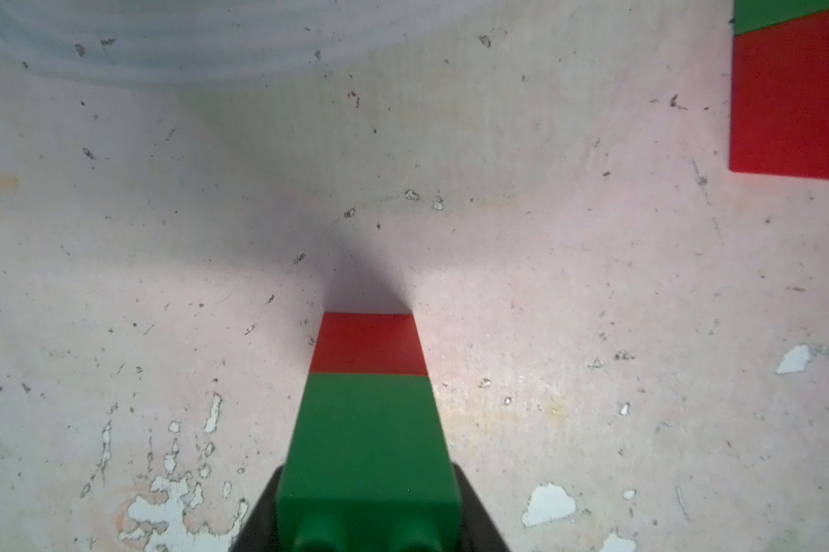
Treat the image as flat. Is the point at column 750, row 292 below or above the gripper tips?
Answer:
above
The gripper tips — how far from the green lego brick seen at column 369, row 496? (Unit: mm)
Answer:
30
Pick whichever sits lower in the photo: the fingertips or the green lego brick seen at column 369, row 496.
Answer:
the green lego brick seen at column 369, row 496
